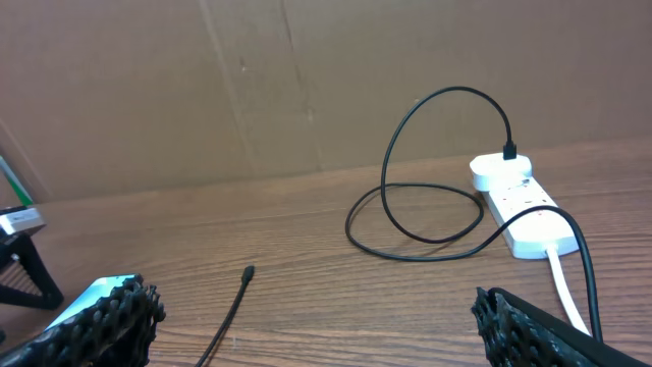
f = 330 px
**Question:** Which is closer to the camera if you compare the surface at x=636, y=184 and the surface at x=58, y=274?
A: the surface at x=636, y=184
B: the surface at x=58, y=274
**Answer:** A

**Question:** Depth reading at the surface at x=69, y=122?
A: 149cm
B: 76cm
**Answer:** B

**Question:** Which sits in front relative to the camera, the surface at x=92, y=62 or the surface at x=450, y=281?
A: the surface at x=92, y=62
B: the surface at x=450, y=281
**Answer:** B

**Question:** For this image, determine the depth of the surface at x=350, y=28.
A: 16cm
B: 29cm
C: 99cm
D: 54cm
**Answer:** D

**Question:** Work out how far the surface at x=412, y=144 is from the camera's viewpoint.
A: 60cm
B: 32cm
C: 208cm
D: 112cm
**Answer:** A

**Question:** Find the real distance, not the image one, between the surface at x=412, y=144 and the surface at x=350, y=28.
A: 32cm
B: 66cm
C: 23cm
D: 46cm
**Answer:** C

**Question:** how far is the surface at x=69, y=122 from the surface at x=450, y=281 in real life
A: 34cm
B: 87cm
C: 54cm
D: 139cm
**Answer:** B

